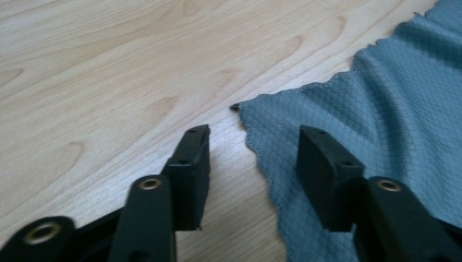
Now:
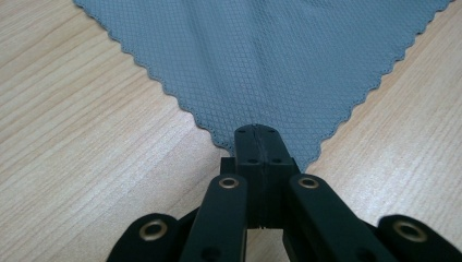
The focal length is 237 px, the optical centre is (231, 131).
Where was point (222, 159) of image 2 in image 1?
on the gripper
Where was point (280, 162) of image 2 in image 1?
on the gripper
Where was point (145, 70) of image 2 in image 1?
out of view
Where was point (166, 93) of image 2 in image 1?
out of view
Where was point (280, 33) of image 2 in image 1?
out of view
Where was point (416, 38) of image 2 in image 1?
out of view
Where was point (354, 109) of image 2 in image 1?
out of view
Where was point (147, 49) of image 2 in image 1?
out of view
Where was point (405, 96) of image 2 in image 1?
out of view
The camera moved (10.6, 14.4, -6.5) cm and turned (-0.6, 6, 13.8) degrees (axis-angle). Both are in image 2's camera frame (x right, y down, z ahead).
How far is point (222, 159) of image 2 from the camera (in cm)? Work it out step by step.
Match in image 1: it moves with the camera, so can't triangulate
Depth by eye ≈ 8.9 cm
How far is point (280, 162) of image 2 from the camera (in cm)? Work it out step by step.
Match in image 1: it moves with the camera, so can't triangulate
Depth by eye ≈ 7.8 cm
